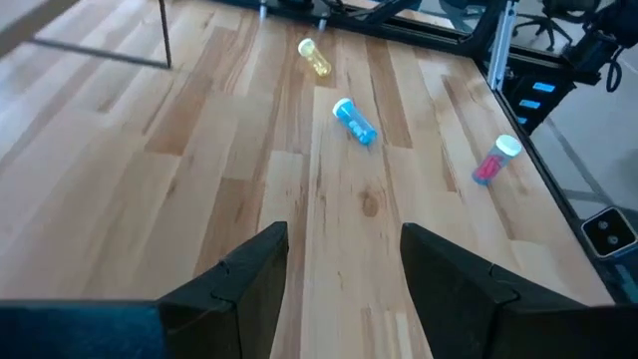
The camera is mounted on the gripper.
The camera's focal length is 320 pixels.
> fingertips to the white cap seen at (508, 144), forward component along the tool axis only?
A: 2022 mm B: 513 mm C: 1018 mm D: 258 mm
D
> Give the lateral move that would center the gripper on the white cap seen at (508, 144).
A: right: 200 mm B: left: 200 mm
A
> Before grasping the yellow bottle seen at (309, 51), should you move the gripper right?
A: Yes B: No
B
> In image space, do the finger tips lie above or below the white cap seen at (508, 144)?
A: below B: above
A
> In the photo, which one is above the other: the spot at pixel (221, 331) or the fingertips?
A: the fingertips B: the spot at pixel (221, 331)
A
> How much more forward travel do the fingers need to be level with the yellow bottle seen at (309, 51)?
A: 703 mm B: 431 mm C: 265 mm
B
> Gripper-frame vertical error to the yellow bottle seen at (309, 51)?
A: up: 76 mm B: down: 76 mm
A
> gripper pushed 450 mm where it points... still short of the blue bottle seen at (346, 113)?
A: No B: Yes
A
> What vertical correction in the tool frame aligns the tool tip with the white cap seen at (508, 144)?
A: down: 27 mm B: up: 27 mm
A
